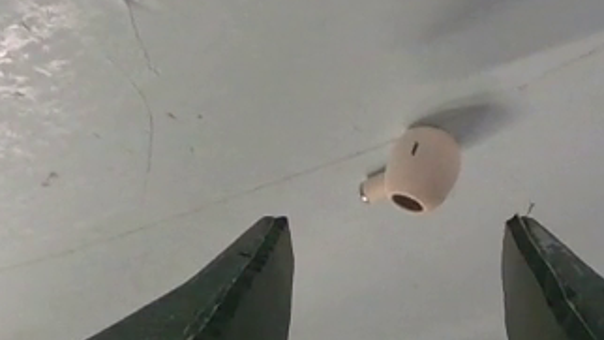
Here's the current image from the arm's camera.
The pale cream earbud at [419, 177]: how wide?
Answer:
around 1.8 centimetres
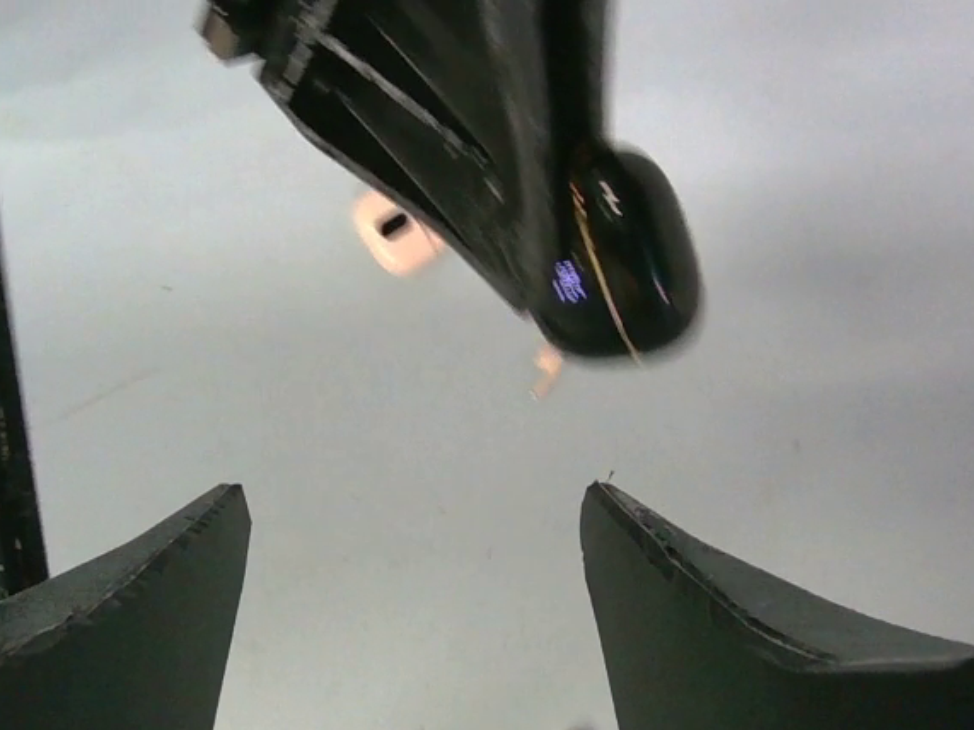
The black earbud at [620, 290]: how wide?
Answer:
around 3.2 centimetres
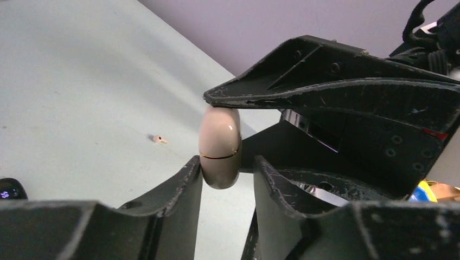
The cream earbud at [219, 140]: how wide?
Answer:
around 2.3 centimetres
